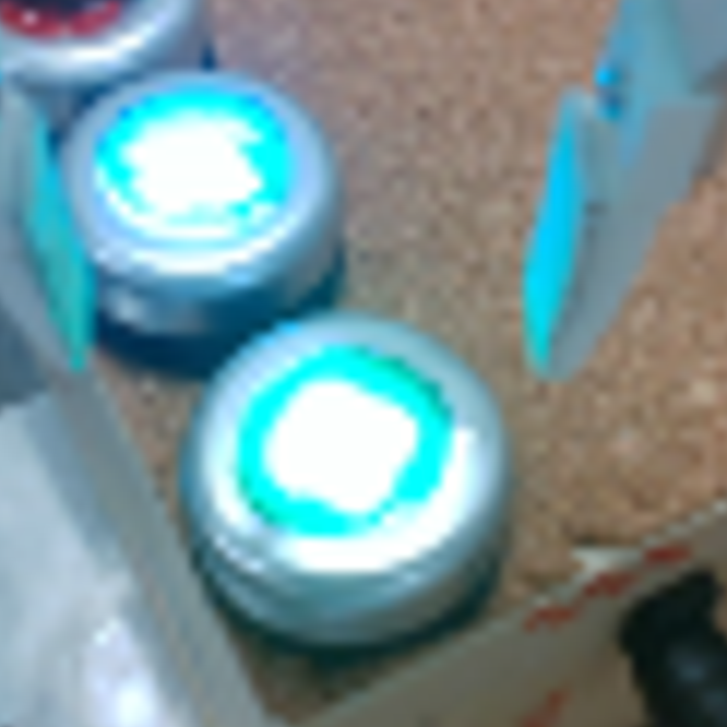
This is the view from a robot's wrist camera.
dark red button (x, y): (65, 5)
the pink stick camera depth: pink stick not found
pixel (315, 184) z-depth: 28.8 cm
distance from camera to pixel (268, 113): 29.4 cm
